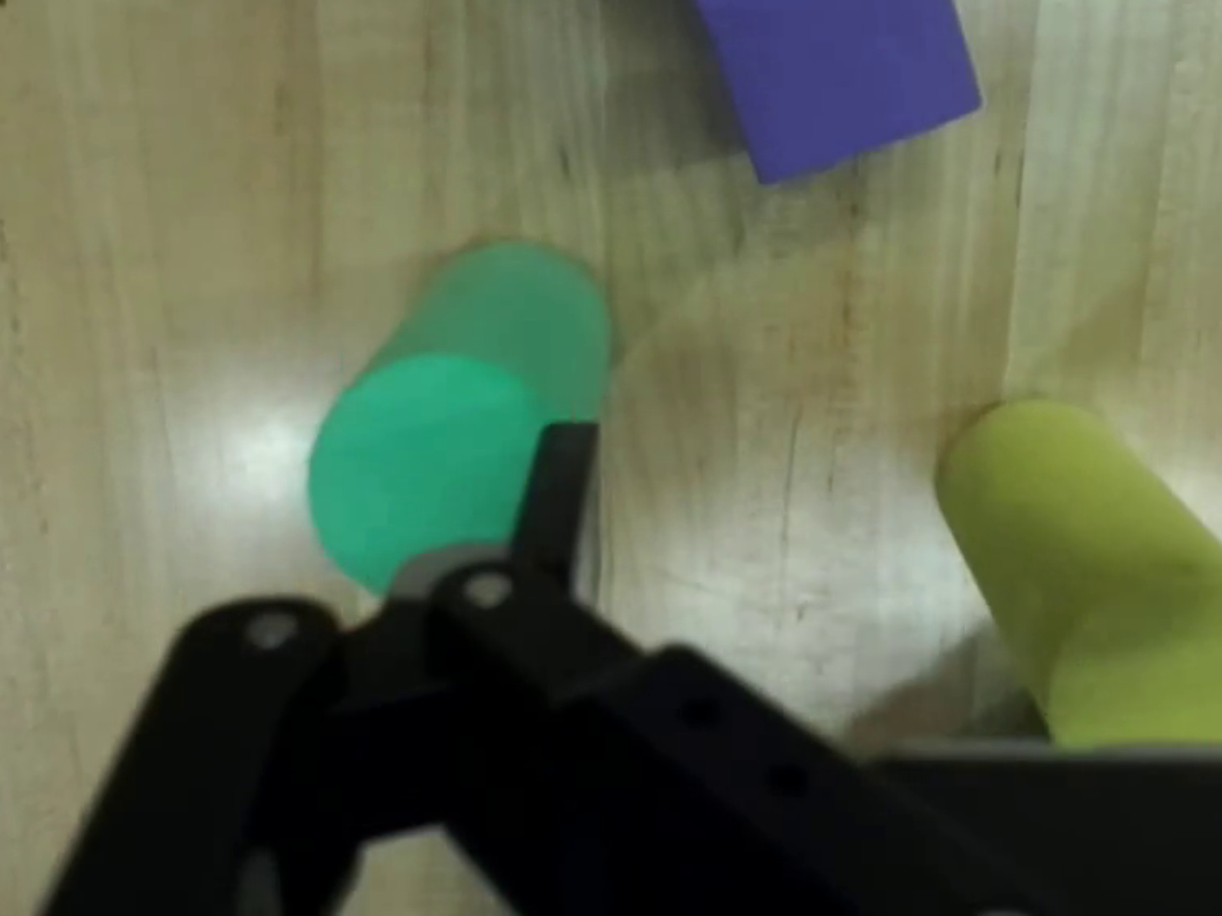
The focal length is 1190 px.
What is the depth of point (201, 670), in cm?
9.9
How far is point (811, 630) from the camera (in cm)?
25.6
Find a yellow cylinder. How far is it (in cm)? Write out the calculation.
Pixel: (1154, 654)
Edge pixels: (1015, 668), (1206, 530)
Span in the image = √((1206 − 1015)² + (668 − 530)²) = 236 px
Physical span ≈ 3.6 cm
Depth = focal length × physical span / span in the image = 1190 × 3.6 / 236 = 18.2 cm
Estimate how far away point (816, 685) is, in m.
0.259
